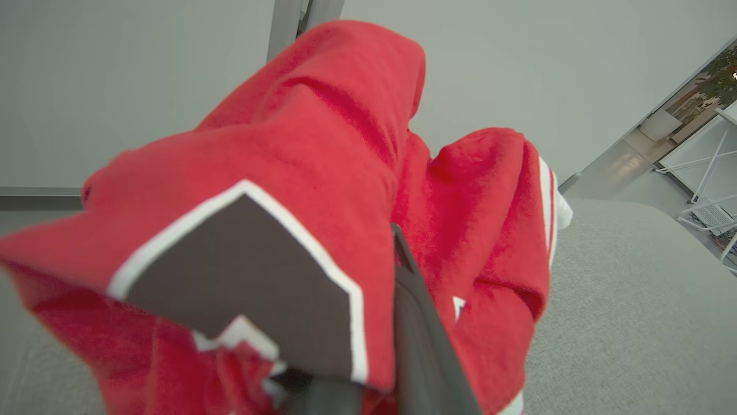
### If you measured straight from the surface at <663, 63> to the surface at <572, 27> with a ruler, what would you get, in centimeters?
approx 37.6 centimetres

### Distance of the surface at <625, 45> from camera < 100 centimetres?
Yes.

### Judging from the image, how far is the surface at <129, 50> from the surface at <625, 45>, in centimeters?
Close to 87.9 centimetres.

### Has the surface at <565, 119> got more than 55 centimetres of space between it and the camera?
Yes.

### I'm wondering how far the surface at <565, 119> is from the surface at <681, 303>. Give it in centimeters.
Just about 51.4 centimetres.

